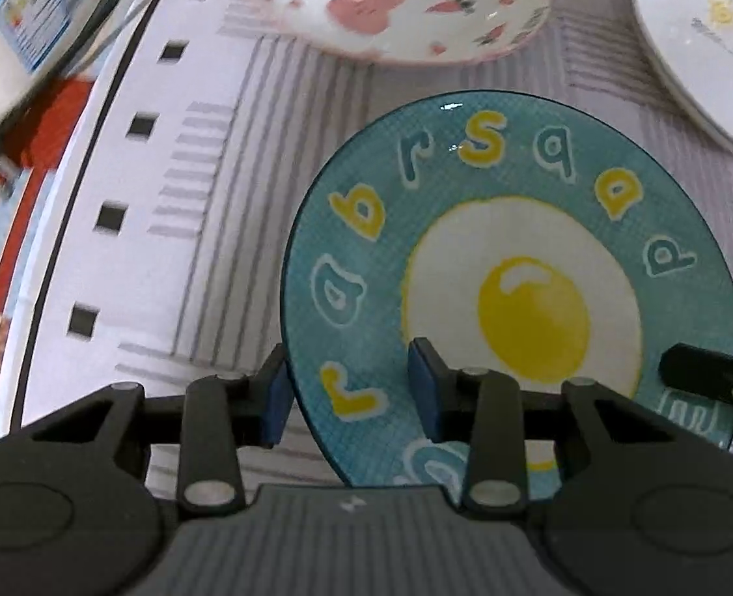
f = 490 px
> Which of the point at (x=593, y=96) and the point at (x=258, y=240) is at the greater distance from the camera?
The point at (x=593, y=96).
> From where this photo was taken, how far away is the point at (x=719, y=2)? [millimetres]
283 millimetres.
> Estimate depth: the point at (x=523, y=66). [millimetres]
262 millimetres.
